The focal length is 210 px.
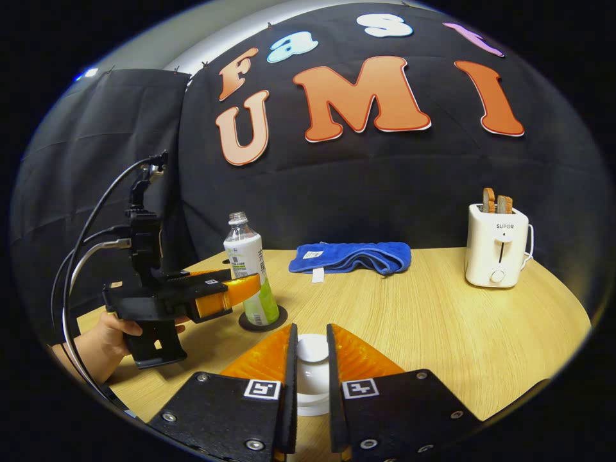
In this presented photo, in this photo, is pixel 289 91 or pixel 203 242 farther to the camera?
pixel 203 242

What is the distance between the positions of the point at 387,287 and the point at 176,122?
1.27 metres

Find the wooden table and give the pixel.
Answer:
(442, 333)

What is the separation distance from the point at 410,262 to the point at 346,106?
1.561 feet

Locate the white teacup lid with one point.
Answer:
(312, 351)

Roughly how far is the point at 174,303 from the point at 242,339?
15.8cm

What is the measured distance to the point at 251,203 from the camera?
690 mm

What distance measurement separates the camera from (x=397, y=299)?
0.31m

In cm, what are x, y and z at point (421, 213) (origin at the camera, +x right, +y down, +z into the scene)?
(28.2, -5.2, 45.2)

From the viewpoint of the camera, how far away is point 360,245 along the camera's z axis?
534mm

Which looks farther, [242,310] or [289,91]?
[289,91]

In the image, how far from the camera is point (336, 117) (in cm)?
46.8

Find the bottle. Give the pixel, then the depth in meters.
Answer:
(246, 263), 0.273 meters

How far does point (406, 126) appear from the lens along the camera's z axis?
1.269 feet

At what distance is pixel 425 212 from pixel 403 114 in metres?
0.28

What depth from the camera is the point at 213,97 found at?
2.176 ft

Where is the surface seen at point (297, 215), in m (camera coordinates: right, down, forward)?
(-0.032, -0.052, 0.623)

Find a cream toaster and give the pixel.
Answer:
(496, 247)

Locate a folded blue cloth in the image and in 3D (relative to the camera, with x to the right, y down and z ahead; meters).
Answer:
(352, 256), at (0.102, 0.067, 0.454)

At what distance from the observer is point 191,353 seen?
0.723 ft

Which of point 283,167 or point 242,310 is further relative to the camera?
point 283,167

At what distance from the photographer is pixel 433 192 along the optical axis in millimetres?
418
